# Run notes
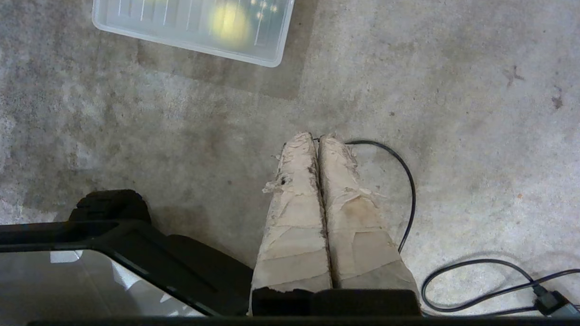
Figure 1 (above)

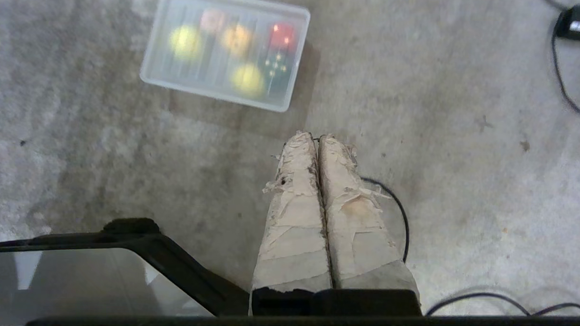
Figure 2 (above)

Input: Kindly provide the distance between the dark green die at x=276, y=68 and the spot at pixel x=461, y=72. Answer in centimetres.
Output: around 34.1 centimetres
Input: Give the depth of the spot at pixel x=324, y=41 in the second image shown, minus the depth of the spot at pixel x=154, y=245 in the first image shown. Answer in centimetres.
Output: 22.9 centimetres
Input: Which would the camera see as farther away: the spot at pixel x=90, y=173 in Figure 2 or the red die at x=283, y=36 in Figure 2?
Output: the spot at pixel x=90, y=173 in Figure 2
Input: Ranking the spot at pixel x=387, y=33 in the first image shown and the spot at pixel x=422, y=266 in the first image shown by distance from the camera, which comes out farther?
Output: the spot at pixel x=422, y=266 in the first image shown
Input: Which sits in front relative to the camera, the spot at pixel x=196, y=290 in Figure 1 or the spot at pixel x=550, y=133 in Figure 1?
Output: the spot at pixel x=196, y=290 in Figure 1
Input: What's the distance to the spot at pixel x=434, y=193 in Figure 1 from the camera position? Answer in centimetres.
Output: around 51.0 centimetres
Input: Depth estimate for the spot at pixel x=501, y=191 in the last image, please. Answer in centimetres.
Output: around 55.4 centimetres
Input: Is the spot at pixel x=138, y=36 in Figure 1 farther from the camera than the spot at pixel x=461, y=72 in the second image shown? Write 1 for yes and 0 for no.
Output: 0
